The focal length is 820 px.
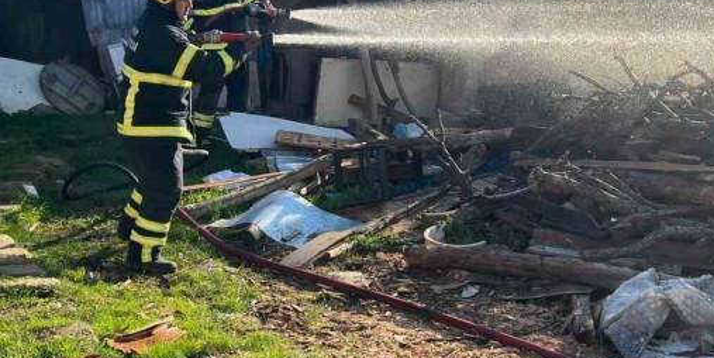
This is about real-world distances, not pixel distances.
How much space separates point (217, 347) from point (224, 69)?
1992 millimetres

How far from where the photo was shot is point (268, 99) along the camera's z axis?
1138cm

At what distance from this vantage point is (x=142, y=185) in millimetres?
5821

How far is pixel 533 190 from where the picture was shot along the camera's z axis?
6.69 metres

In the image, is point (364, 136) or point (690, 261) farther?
point (364, 136)

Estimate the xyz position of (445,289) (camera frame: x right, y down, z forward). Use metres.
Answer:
(0.61, 0.76, 5.64)

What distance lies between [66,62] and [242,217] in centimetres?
593

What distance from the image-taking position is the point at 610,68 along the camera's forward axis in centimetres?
1030

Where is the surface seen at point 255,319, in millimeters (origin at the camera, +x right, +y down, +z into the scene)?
(-616, 858, 5141)

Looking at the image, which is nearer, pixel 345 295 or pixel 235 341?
pixel 235 341

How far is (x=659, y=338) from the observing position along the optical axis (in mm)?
4687

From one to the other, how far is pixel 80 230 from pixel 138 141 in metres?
1.42

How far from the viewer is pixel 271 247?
6444mm

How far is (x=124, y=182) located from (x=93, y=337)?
11.3 ft

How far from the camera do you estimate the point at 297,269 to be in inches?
230

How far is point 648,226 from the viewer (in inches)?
236

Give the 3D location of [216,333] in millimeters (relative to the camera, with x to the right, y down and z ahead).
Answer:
(-795, 876, 4790)

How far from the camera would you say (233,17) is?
29.0 ft

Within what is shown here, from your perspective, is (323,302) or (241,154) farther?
(241,154)

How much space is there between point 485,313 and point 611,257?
1176mm

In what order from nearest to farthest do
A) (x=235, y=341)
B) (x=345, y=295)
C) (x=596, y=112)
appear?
(x=235, y=341), (x=345, y=295), (x=596, y=112)

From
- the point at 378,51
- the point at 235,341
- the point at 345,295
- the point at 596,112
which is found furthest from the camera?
the point at 378,51

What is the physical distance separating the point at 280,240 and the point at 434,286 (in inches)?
55.9
